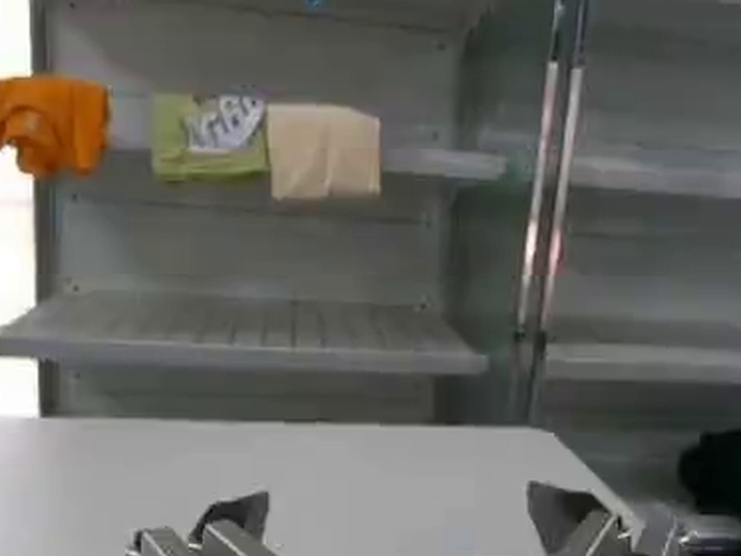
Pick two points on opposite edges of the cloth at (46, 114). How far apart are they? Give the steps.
Actual span: about 15.0 cm
Opposite edges: (46, 76), (46, 173)
Apparent span = 173 - 76 = 97 px
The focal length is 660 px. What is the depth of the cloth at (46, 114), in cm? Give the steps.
Depth = focal length * actual span / apparent span = 660 * 15.0 / 97 = 102.1 cm
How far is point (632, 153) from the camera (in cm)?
160.3
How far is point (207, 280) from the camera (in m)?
1.519
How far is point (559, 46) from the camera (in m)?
1.021
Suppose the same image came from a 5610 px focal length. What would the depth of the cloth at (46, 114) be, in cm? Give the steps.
Depth = focal length * actual span / apparent span = 5610 * 15.0 / 97 = 867.5 cm
